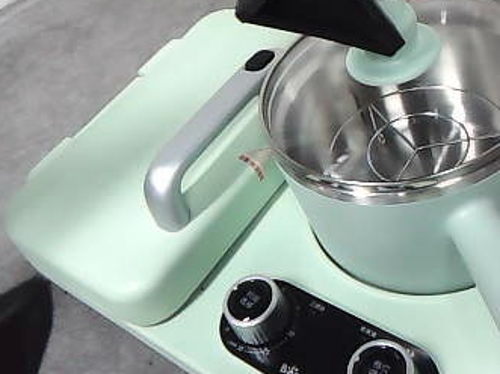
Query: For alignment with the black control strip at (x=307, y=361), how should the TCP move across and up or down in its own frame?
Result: Shift 0.6 cm right and 16.9 cm down.
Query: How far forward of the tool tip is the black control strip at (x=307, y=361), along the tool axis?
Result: About 18.6 cm, forward only.
